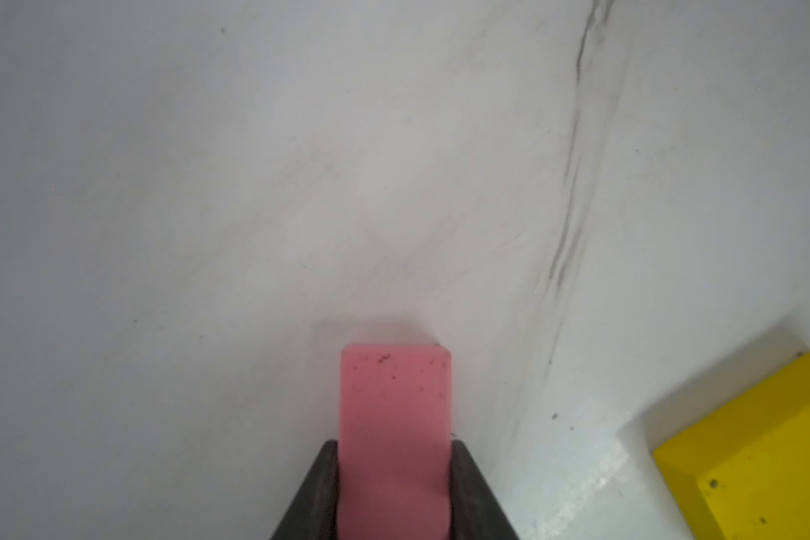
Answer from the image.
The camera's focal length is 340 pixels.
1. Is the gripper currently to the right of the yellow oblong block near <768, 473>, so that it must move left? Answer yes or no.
No
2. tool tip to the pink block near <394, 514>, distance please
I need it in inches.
0.5 in
